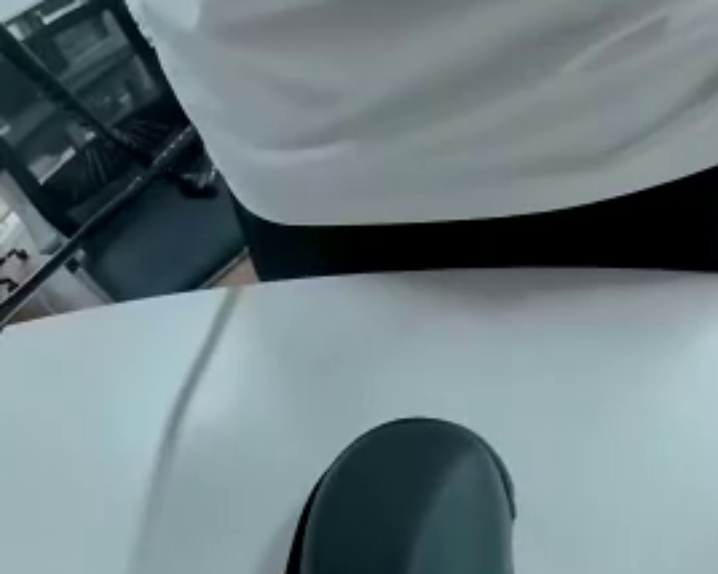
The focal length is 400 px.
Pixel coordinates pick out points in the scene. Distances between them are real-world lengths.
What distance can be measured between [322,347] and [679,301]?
0.201m

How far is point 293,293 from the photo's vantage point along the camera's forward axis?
254 millimetres

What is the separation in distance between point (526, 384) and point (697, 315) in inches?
4.40

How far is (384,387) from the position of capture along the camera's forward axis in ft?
0.631

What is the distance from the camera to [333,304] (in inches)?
9.44

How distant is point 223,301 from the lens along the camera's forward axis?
266 millimetres

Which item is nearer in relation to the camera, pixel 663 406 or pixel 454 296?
pixel 663 406

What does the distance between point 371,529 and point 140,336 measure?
0.230 m

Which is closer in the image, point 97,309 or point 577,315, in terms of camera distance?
point 577,315

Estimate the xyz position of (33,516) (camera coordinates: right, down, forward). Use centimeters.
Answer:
(-20.5, 12.4, 18.6)

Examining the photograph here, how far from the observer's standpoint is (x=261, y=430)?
191 mm

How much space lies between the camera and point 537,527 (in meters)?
0.129

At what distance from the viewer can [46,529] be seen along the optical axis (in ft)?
0.582

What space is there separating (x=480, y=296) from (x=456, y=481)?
0.427 feet

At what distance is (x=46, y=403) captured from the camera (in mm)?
249

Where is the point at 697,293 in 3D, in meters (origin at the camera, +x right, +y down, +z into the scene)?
(0.191, -0.008, 0.191)

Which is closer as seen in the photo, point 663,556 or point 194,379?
point 663,556

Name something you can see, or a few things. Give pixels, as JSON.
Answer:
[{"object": "glasses case", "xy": [403, 569]}]
